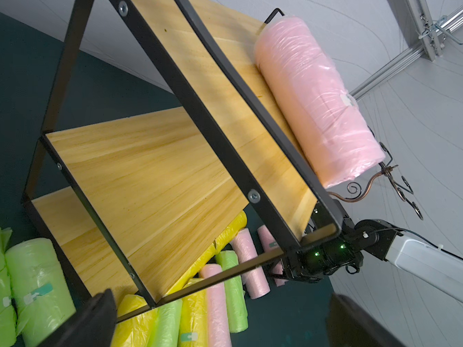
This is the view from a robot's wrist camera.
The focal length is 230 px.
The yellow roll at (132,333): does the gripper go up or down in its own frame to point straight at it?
down
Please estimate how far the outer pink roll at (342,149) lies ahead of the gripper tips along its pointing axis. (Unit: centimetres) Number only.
9.1
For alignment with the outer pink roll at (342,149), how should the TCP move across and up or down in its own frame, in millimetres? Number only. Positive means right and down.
[84, -30]
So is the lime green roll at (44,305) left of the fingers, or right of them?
left
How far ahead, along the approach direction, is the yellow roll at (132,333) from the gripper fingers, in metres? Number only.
0.125
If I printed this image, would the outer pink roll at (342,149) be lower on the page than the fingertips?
no
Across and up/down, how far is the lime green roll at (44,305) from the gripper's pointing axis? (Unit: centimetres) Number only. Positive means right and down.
[-20.6, 15.9]
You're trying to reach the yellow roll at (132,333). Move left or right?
left
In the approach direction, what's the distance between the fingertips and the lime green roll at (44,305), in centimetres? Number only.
11.5
